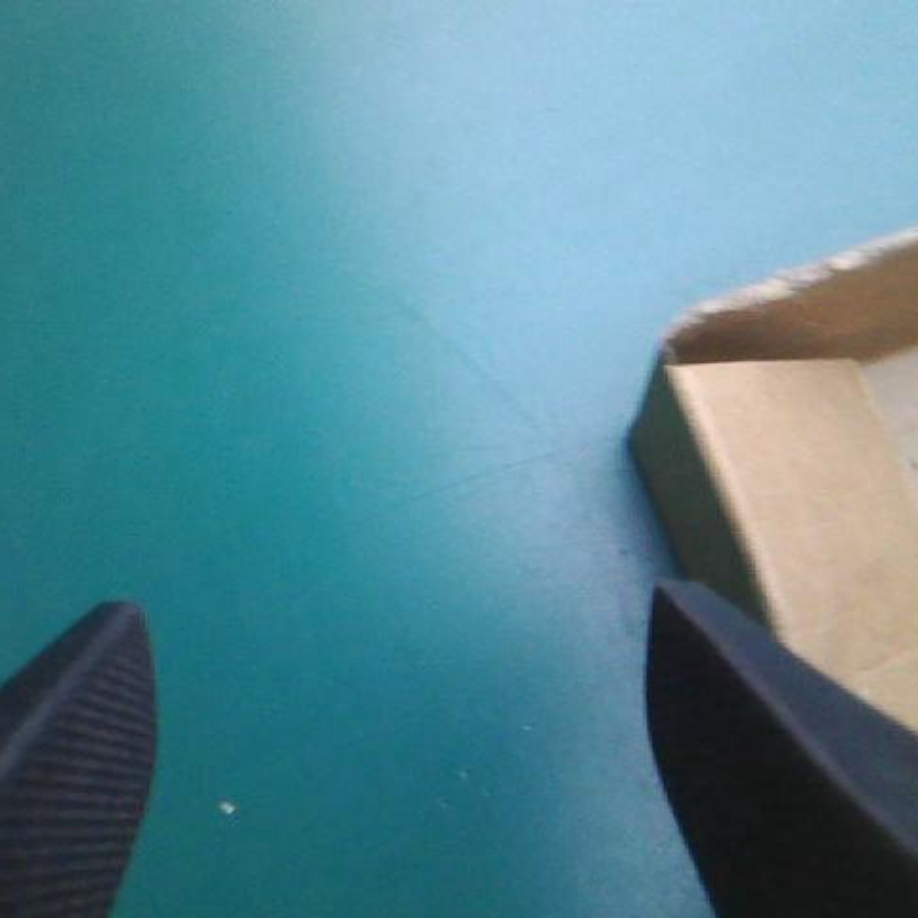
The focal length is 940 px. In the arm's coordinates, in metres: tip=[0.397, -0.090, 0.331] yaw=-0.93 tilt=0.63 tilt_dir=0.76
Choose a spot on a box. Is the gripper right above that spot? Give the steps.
Box: at (884, 415)
Going straight down, the gripper lands at: (454, 661)
Offset right in the picture ≈ 0.165 m
Offset up in the picture ≈ 0.085 m
Picture right, in the arm's axes = (cos(yaw), sin(yaw)) = (cos(-0.93), sin(-0.93)) = (0.598, -0.802)
Picture up, in the arm's axes = (-sin(yaw), cos(yaw)) = (0.802, 0.598)
Move = offset right × picture right + offset up × picture up = 0.165 × (0.598, -0.802) + 0.085 × (0.802, 0.598) = (0.167, -0.082) m
New position = tip + move = (0.397, -0.090) + (0.167, -0.082) = (0.564, -0.172) m
Distance to move = √(0.167² + (-0.082)²) = 0.186 m
Lined up (within 0.02 m)? 0.186 ≥ 0.02, so no
